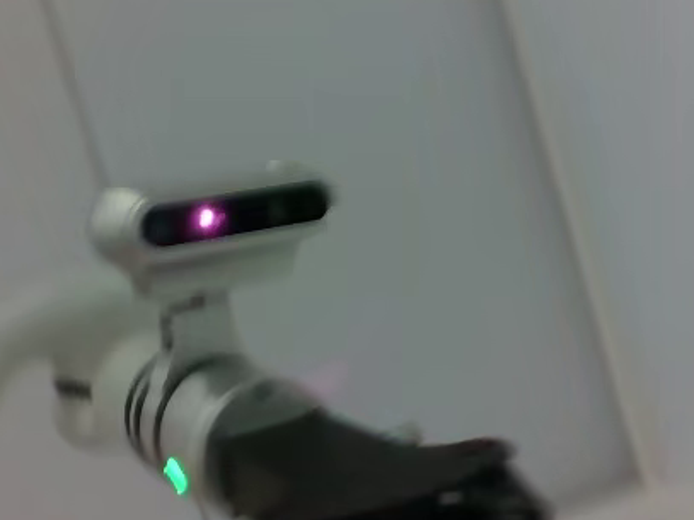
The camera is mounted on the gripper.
Q: Next, the distance between point (558,212) and point (246,29). Report lengths in centimeters. A rough figure will do. Write numbers in words.
A: thirty-three centimetres
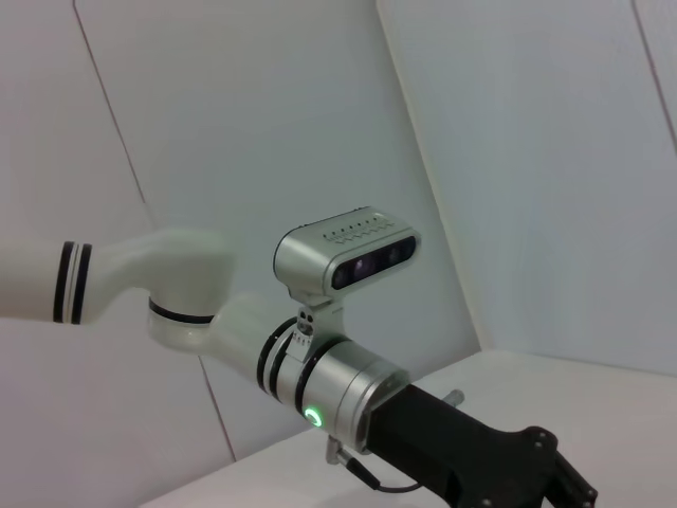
Q: Next, the distance between point (281,409) and point (498,379). Report lengths in centimeters. A rough figure will do. Write numbers in words.
A: twenty-eight centimetres
